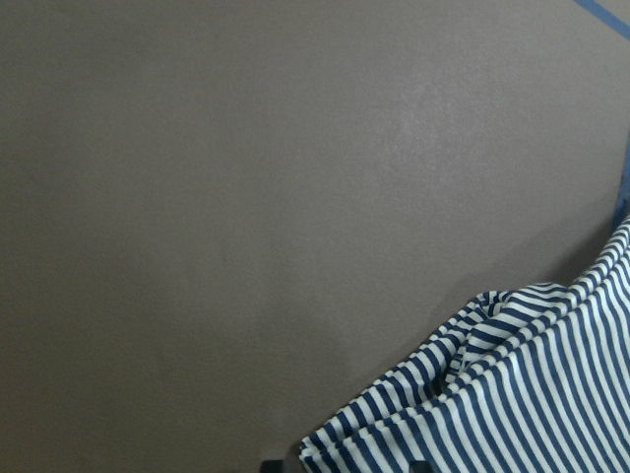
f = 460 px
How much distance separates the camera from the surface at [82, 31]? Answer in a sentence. The distance from the camera to the surface at [82, 31] is 0.171 meters.
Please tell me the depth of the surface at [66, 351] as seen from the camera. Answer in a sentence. From the viewpoint of this photo, the surface at [66, 351] is 0.151 meters away.
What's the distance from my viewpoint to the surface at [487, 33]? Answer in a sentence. Looking through the camera, the surface at [487, 33] is about 0.237 meters away.
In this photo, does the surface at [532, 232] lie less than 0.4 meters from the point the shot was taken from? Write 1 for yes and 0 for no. 1
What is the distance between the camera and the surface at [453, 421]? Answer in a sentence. The distance between the lens and the surface at [453, 421] is 0.175 meters.
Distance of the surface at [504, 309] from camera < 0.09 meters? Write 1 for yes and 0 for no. 0
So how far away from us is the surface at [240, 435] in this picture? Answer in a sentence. In camera coordinates, the surface at [240, 435] has a depth of 0.165 meters.
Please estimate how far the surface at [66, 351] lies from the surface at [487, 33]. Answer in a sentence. The vector from the surface at [66, 351] to the surface at [487, 33] has a length of 0.240 meters.
